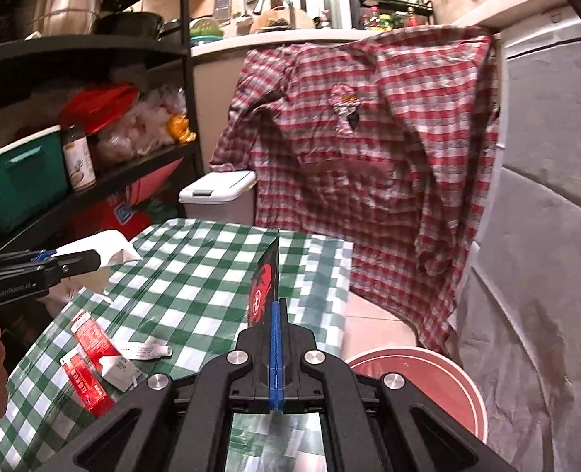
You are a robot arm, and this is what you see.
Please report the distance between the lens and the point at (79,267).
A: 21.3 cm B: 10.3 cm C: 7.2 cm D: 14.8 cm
D
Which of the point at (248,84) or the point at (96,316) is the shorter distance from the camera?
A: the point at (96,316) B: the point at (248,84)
A
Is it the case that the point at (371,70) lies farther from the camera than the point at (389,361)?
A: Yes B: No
A
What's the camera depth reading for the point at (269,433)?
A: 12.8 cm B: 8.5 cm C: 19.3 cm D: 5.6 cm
C
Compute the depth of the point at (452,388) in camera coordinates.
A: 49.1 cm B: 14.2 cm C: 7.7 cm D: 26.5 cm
D
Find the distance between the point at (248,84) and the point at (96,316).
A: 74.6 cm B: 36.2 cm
A
